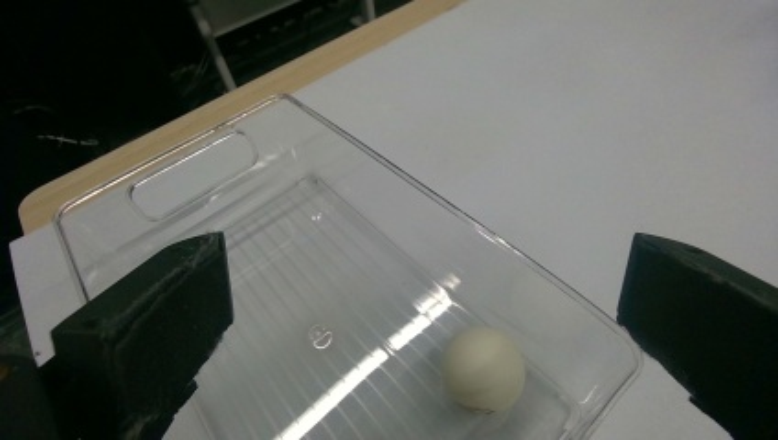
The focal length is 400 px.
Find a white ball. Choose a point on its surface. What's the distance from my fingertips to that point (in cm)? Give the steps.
Where the fingertips would meet: pixel (425, 243), depth: about 11.2 cm
White ball: pixel (485, 374), depth: about 17.6 cm
Forward = object depth - fingertip depth = 17.6 - 11.2 = 6.4 cm
Right of the fingertips: about 3.3 cm
Down from the fingertips: about 6.3 cm
Distance = sqrt(forward^2 + right^2 + down^2) = sqrt(6.4^2 + 3.3^2 + 6.3^2) = 9.6 cm
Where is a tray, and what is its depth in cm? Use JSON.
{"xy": [367, 270], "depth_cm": 26.4}
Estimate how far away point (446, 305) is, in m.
0.242
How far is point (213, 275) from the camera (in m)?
0.078
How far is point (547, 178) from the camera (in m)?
0.301
